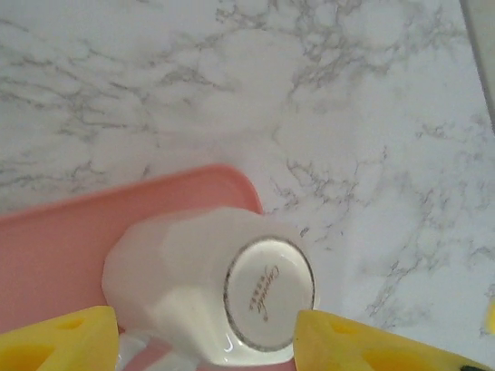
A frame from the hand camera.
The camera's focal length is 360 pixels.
- Is the pink tray seen at x=2, y=274's pixel x-coordinate greater than half the image width?
1) yes 2) no
- 2
- If you cut the photo in half but wanted to keep the part of the pink tray seen at x=2, y=274, which half would you throw away, left or right?
1) left 2) right
- 2
